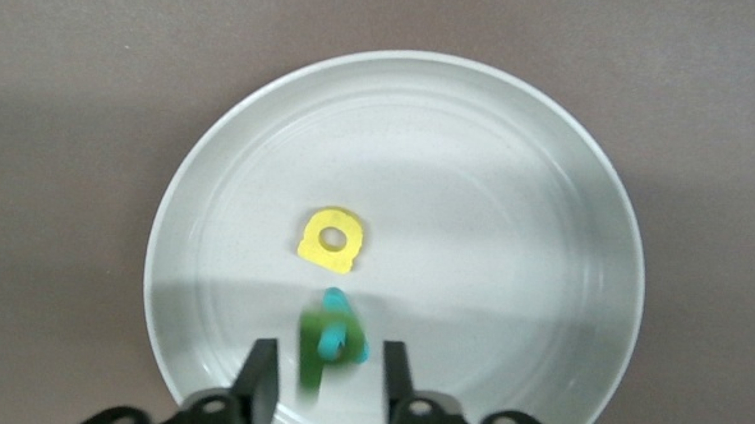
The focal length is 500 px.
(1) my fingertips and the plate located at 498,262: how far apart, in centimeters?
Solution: Approx. 9.1 centimeters
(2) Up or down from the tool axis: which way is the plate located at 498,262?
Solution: Up
